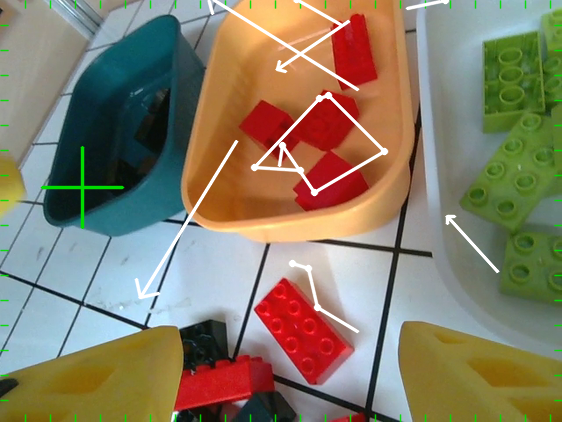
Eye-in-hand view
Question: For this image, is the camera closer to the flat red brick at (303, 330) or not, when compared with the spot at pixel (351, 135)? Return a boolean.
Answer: true

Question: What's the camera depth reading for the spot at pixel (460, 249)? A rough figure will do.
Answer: Roughly 21 centimetres from the viewpoint.

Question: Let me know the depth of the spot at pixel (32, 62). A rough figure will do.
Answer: 63 centimetres.

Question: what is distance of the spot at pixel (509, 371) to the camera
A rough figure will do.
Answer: Somewhere near 7 centimetres.

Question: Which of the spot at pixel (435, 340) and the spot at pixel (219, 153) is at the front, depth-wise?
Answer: The spot at pixel (435, 340) is closer.

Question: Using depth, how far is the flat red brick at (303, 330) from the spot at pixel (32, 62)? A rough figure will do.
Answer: Looks like 71 centimetres.

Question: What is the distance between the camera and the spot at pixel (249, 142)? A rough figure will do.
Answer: Approximately 32 centimetres.

